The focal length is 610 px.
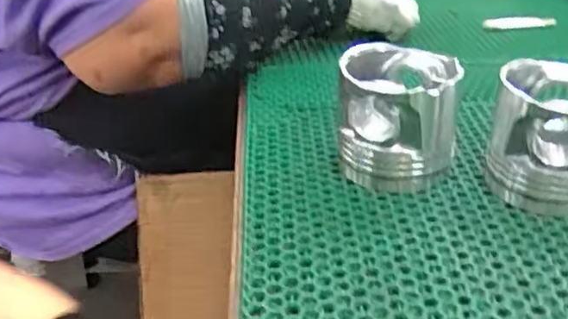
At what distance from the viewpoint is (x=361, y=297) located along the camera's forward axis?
377mm

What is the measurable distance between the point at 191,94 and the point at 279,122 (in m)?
0.239

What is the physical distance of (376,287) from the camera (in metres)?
0.384

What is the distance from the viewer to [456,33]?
0.792m

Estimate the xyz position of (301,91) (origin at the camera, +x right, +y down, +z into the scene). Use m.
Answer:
(0.018, -0.068, 0.615)

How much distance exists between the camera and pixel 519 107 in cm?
42.9

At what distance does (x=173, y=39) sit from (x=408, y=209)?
0.269 m

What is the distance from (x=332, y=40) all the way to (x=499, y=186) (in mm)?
322

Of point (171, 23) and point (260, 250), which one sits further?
point (171, 23)

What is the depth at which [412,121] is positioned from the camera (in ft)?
1.454

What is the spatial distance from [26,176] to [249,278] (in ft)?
1.662

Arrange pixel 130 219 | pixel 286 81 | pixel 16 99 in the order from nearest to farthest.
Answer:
pixel 286 81
pixel 16 99
pixel 130 219

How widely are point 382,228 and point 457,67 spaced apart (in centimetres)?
14.1

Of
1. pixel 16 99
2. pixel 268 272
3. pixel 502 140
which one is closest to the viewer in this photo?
pixel 268 272

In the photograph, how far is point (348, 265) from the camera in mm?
401

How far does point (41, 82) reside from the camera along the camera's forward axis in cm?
70.8

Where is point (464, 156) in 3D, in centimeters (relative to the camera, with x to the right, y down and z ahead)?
(15.1, -0.2, 50.5)

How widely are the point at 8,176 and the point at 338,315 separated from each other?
0.583 meters

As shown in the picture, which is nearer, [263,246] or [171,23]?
[263,246]

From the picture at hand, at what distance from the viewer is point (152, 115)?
0.834 meters

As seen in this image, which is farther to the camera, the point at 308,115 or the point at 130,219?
the point at 130,219

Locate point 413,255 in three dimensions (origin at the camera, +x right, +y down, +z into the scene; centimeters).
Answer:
(8.6, 6.4, 40.7)

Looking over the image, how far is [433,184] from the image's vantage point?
1.550ft
